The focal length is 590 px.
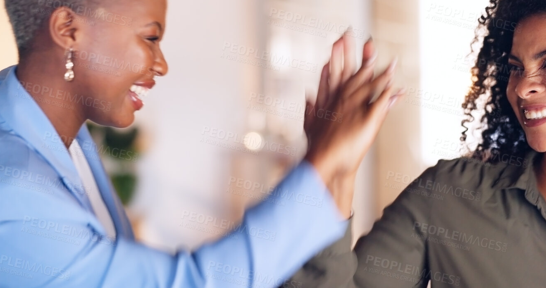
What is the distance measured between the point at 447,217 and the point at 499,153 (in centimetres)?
24

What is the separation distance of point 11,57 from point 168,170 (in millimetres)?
1504

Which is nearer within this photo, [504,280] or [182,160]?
[504,280]

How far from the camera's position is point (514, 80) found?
1.31 meters

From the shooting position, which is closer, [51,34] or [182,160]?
[51,34]

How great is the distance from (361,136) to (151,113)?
10.3 feet

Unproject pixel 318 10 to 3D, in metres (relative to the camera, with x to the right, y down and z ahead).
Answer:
(0.31, -0.89, 3.90)

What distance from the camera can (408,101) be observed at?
4.00m

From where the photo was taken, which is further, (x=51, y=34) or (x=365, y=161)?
(x=365, y=161)

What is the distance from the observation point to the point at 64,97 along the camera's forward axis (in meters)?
1.01

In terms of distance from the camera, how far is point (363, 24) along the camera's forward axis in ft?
12.8

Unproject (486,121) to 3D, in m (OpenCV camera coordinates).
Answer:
(0.56, -0.06, 1.52)

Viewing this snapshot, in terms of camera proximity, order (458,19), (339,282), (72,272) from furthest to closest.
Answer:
(458,19)
(339,282)
(72,272)

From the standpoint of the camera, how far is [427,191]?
53.1 inches

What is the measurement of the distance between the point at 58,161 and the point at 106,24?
24 cm

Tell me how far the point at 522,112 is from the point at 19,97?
3.32ft

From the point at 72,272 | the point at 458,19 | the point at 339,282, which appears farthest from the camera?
the point at 458,19

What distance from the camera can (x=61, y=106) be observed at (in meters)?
1.02

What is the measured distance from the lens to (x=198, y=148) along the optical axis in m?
3.88

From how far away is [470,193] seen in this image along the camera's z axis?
1327mm

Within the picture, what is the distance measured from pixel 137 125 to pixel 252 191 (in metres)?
0.87

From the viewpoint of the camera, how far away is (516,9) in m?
1.33

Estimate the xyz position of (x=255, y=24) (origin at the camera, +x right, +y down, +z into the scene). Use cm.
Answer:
(-12, -79, 392)
